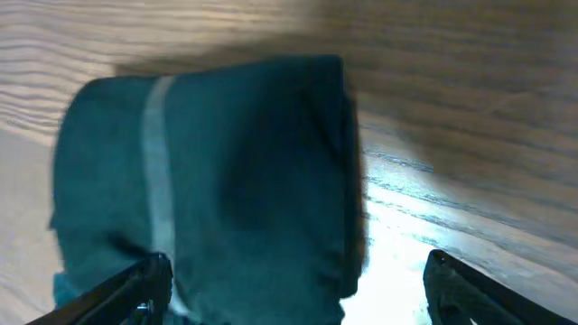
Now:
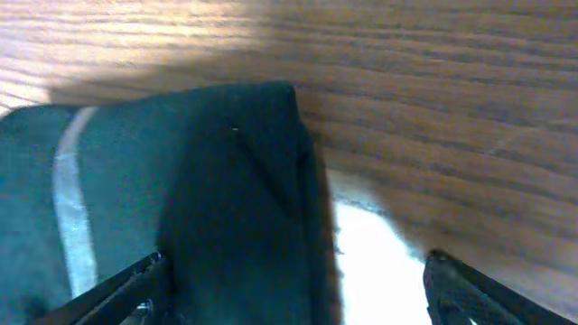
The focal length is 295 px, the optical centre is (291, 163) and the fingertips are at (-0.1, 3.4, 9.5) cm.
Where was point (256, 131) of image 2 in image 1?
[310, 91]
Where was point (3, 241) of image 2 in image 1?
[90, 184]
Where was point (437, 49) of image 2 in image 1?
[451, 35]
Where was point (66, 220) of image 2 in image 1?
[150, 163]
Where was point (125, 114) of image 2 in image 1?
[203, 79]
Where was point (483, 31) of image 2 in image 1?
[486, 22]
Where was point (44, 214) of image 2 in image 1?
[131, 158]
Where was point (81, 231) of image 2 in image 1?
[163, 171]
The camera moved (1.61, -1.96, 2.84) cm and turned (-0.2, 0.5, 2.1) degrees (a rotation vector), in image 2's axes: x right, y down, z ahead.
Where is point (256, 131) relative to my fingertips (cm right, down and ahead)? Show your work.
Match in image 1: (310, 91)
Lens distortion: small
Corrected for the turn = (310, 91) rotated by (0.2, -0.5, -2.1) degrees = (305, 89)
Disparity in x = 305 - 256 = 49 px
Pixels from centre = 305 - 291 = 14 px
Depth = (focal length * move right - pixels from centre * move ahead) / disparity = (295 * 1.61 - 14 * 2.84) / 49 = (474.95 - 39.76) / 49 = 435.19 / 49 = 8.9 cm
Right of the camera = (x - centre x) * depth / focal length = (256 - 291) * 8.9 / 295 = -1.1 cm
Down from the camera = (y - centre y) * depth / focal length = (131 - 163) * 8.9 / 295 = -1.0 cm
Offset = (right, down, depth) - fingertips = (-1.1, -1.0, 8.9) - (-0.1, 3.4, 9.5) = (-1.0, -4.4, -0.6) cm
Would the fingertips close on that exact spot? no
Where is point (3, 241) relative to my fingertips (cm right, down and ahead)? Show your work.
Match in image 1: (90, 184)
Lens distortion: small
Corrected for the turn = (90, 184) rotated by (0.2, -0.5, -2.1) degrees = (87, 191)
Disparity in x = 87 - 3 = 84 px
Pixels from centre = 87 - 291 = -204 px
Depth = (focal length * move right - pixels from centre * move ahead) / disparity = (295 * 1.61 - (-204) * 2.84) / 84 = (474.95 - (-579.36)) / 84 = 1054.31 / 84 = 12.6 cm
Right of the camera ~ -12.5 cm
Down from the camera ~ 3.4 cm
Offset = (right, down, depth) - fingertips = (-12.5, 3.4, 12.6) - (-0.1, 3.4, 9.5) = (-12.4, 0.0, 3.1) cm
Would the fingertips close on that exact spot? no
